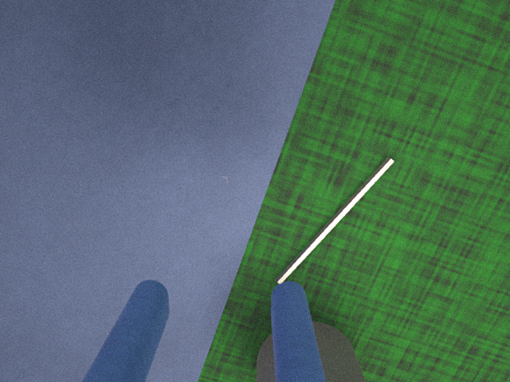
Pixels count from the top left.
does the gripper's pointing line pass within 4.5 centimeters of the point at (43, 28)
Reply YES or NO. NO
does the gripper's pointing line pass within 2.4 centimeters of the driver bit
Reply YES or NO. NO
does the gripper's pointing line pass within 3.2 centimeters of the point at (312, 303)
Reply YES or NO. NO
What's the depth of the driver bit in this frame? No need to be exact. roughly 16 centimeters
How should I move — left/right, up/down — so the gripper aims at the point at (213, 195)? No need to be exact. left 1 centimeter, then up 0 centimeters
From this vantage point, how far off is the point at (312, 303)? No need to be exact. roughly 17 centimeters
